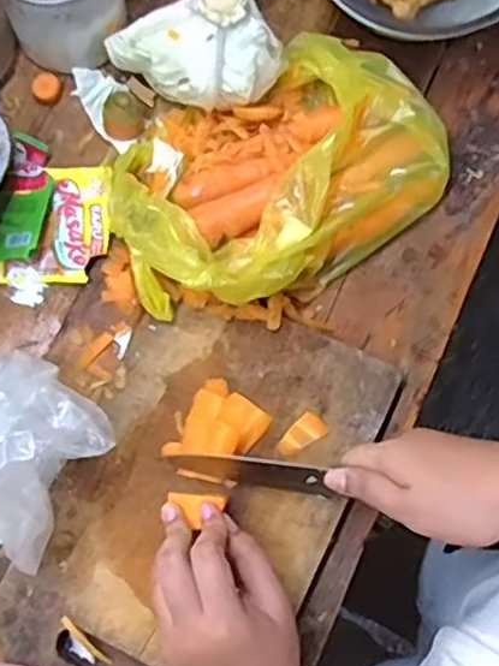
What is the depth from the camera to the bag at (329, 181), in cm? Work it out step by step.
Opposite edges: (135, 285), (421, 92)
True size across the view ≈ 24.4 cm
Size in the image = √((421 − 135)² + (285 − 92)²) = 345 px
Focal length ≈ 750 px
Depth = focal length × true size ÷ size in the image = 750 × 24.4 ÷ 345 = 53.0 cm
